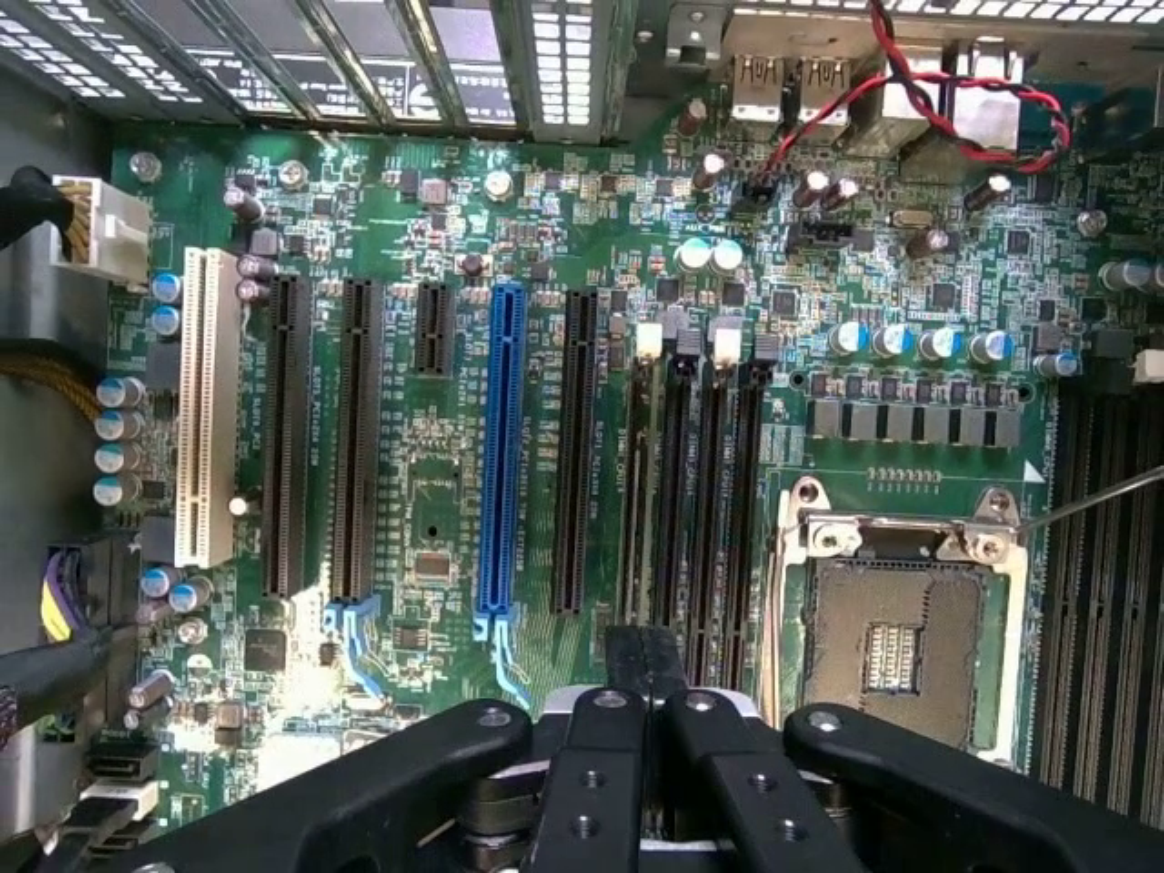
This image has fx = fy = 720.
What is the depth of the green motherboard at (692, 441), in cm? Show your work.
Real size ≈ 23.9 cm
Edges: (228, 470), (1056, 419)
Size in the image = √((1056 − 228)² + (470 − 419)²) = 830 px
Distance = focal length × real size ÷ size in the image = 720 × 23.9 ÷ 830 = 20.7 cm
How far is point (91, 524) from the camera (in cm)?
20.4
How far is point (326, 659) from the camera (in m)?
0.21
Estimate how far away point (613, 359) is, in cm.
20.3
